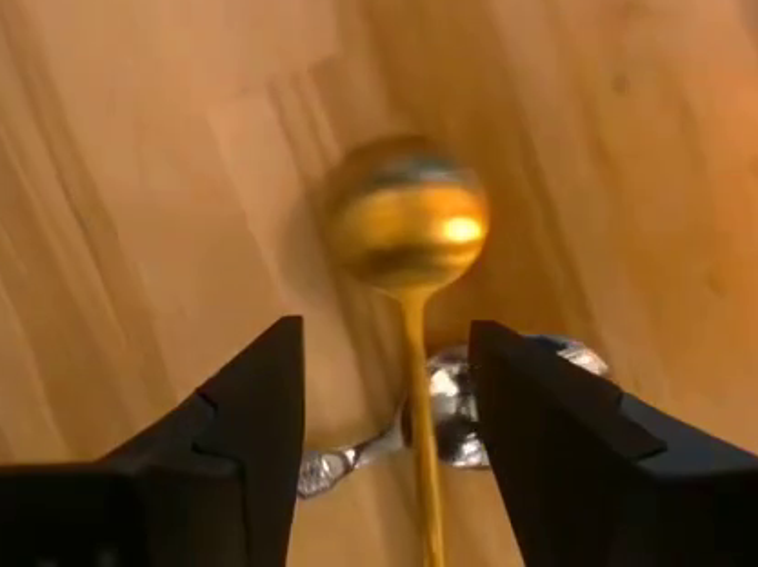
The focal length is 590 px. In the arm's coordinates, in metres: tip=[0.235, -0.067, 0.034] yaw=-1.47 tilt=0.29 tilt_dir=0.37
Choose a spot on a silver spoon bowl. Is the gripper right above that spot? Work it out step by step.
Silver spoon bowl: at (455, 404)
Going straight down, the gripper lands at: (399, 303)
Gap right in the image ≈ 0.014 m
Gap up in the image ≈ -0.027 m
Image right, in the arm's axes = (cos(yaw), sin(yaw)) = (cos(-1.47), sin(-1.47)) = (0.101, -0.995)
Image up, in the arm's axes = (-sin(yaw), cos(yaw)) = (0.995, 0.101)
Move = gap right × image right + gap up × image up = 0.014 × (0.101, -0.995) + (-0.027) × (0.995, 0.101) = (-0.025, -0.017) m
New position = tip + move = (0.235, -0.067) + (-0.025, -0.017) = (0.210, -0.084) m
Distance to move = √((-0.025)² + (-0.017)²) = 0.030 m
Lined up (within 0.02 m)? 0.030 ≥ 0.02, so no
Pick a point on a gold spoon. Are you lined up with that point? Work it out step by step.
Gold spoon: at (404, 226)
Going straight down, the gripper lands at: (399, 303)
Gap right in the image ≈ 0.000 m
Gap up in the image ≈ 0.020 m
Image right, in the arm's axes = (cos(yaw), sin(yaw)) = (cos(-1.47), sin(-1.47)) = (0.101, -0.995)
Image up, in the arm's axes = (-sin(yaw), cos(yaw)) = (0.995, 0.101)
Move = gap right × image right + gap up × image up = 0.000 × (0.101, -0.995) + 0.020 × (0.995, 0.101) = (0.020, 0.002) m
New position = tip + move = (0.235, -0.067) + (0.020, 0.002) = (0.255, -0.065) m
Distance to move = √(0.020² + 0.002²) = 0.02010 m
Lined up (within 0.02 m)? 0.02010 ≥ 0.02, so no
